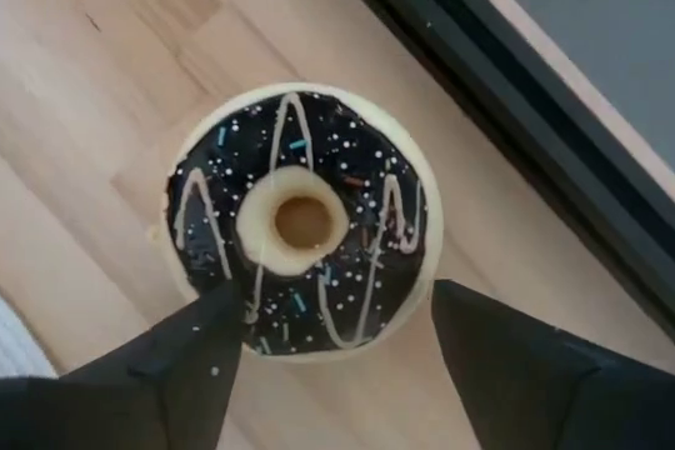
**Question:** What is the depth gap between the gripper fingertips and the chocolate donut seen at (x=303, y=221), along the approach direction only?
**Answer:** ~0.5 in

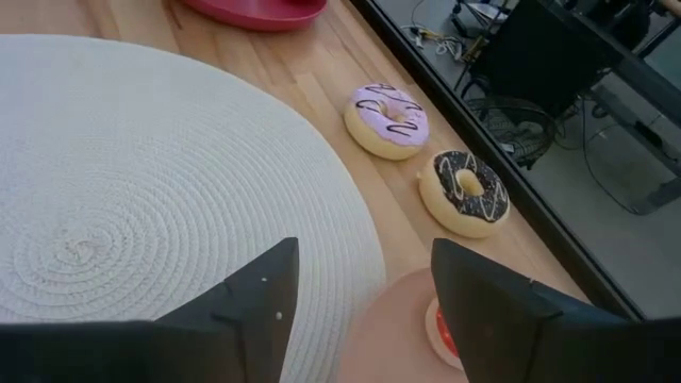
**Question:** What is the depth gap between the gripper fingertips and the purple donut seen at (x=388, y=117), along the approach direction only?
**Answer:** ~9.2 in

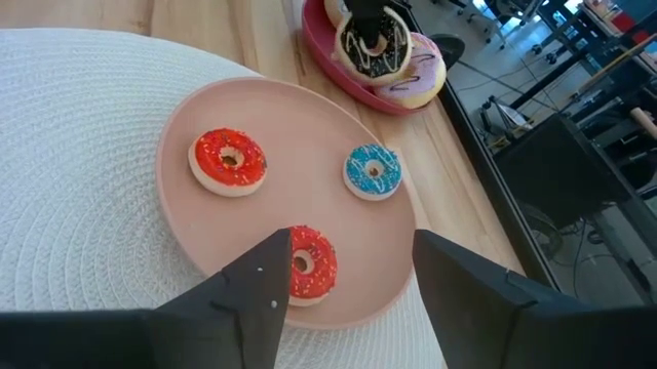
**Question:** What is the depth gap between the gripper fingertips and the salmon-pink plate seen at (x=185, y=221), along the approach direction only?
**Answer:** ~2.9 in

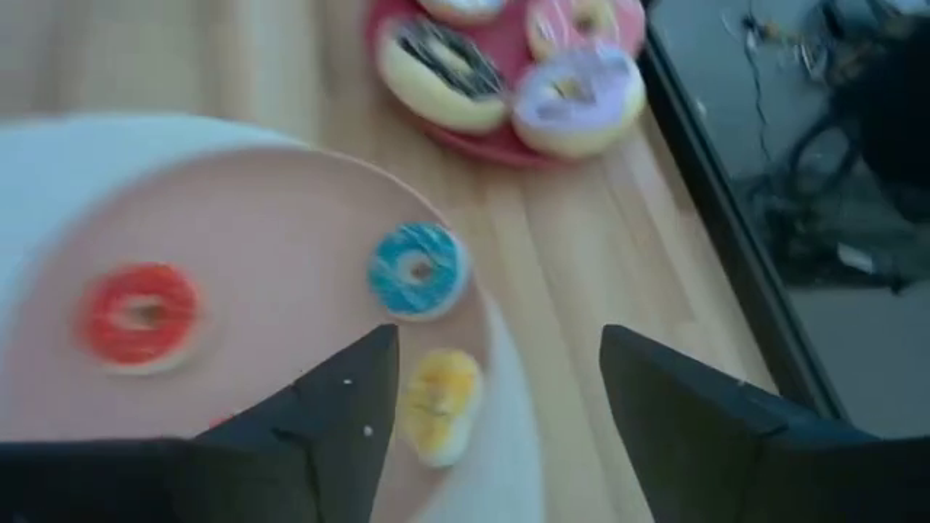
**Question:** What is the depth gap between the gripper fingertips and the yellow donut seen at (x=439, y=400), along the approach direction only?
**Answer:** ~2.5 in

